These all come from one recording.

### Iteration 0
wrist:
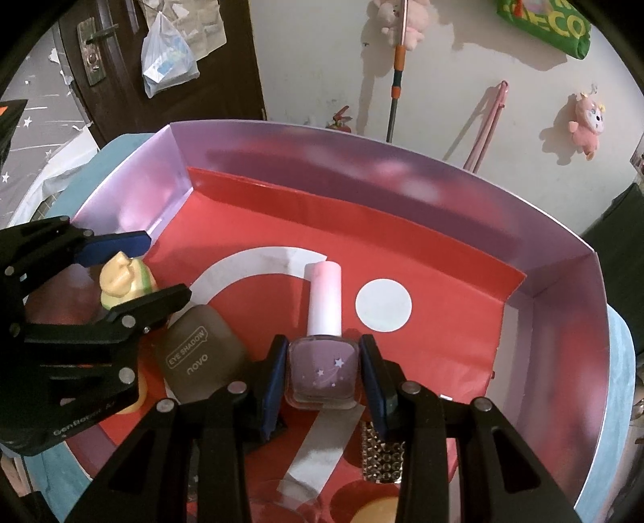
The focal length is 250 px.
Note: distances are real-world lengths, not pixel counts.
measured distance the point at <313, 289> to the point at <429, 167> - 8.7 cm

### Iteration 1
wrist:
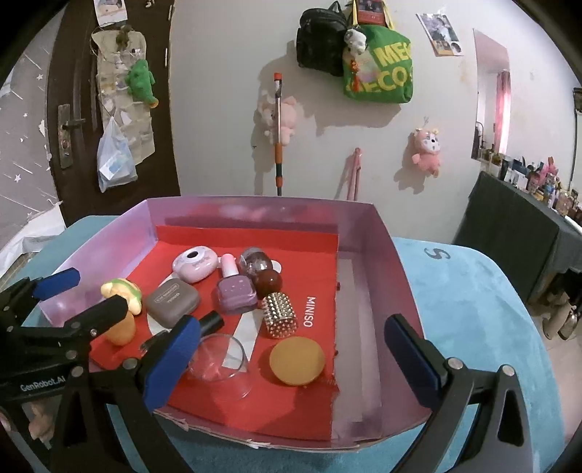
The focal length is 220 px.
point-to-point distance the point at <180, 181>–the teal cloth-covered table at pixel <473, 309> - 150.0 cm
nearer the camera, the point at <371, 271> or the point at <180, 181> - the point at <371, 271>
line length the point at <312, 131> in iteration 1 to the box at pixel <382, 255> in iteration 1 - 100.3 cm
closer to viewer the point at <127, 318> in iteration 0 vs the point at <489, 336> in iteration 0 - the point at <127, 318> in iteration 0
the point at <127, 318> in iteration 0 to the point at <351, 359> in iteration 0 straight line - 10.5 cm
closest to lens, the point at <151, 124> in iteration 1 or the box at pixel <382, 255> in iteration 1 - the box at pixel <382, 255> in iteration 1
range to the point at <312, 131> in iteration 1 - 99.0 cm
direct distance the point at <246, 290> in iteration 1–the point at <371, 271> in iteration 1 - 12.4 cm
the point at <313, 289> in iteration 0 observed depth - 13.2 cm
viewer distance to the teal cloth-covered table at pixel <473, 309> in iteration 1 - 18.3 cm
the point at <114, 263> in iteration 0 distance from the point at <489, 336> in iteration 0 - 21.6 cm
